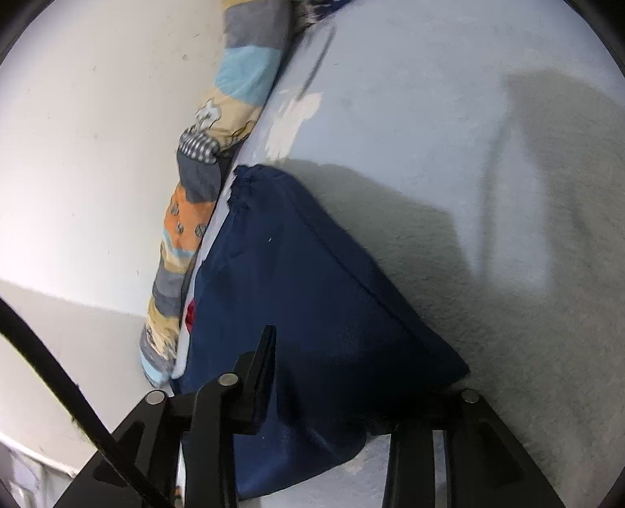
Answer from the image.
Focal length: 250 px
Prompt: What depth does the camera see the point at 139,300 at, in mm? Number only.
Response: 1297

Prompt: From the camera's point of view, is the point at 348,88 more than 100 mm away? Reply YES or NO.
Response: YES.

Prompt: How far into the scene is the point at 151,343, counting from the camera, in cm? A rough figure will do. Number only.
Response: 88

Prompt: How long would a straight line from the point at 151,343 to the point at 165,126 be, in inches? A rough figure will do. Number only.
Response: 38

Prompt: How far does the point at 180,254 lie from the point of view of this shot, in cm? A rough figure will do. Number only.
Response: 66

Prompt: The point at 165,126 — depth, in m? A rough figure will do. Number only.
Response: 0.88

